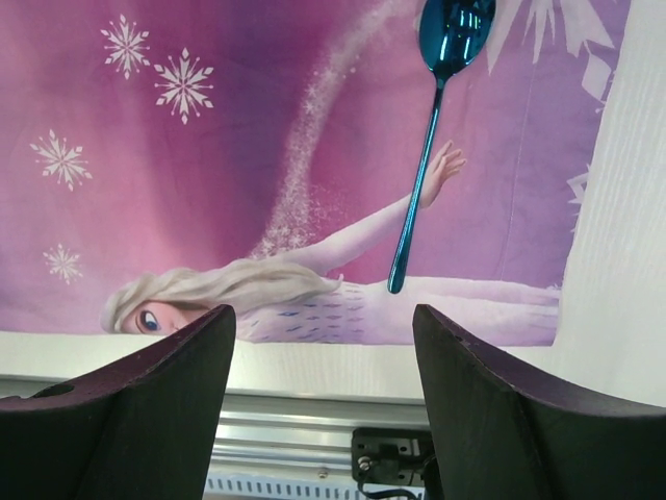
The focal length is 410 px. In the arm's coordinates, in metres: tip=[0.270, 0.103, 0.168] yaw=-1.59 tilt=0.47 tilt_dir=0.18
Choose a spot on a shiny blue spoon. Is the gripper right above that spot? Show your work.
Shiny blue spoon: pixel (454, 30)
Where the gripper would land: (347, 194)
Offset right in the image ≈ 0.058 m
Offset up in the image ≈ 0.101 m
Image right, in the arm's axes = (cos(yaw), sin(yaw)) = (cos(-1.59), sin(-1.59)) = (-0.019, -1.000)
Image up, in the arm's axes = (-sin(yaw), cos(yaw)) = (1.000, -0.019)
Move = offset right * image right + offset up * image up = 0.058 * (-0.019, -1.000) + 0.101 * (1.000, -0.019) = (0.100, -0.060) m
New position = tip + move = (0.270, 0.103) + (0.100, -0.060) = (0.370, 0.043) m
Length of the move = sqrt(0.100^2 + (-0.060)^2) = 0.117 m
Lined up (within 0.02 m)? 0.117 >= 0.02, so no
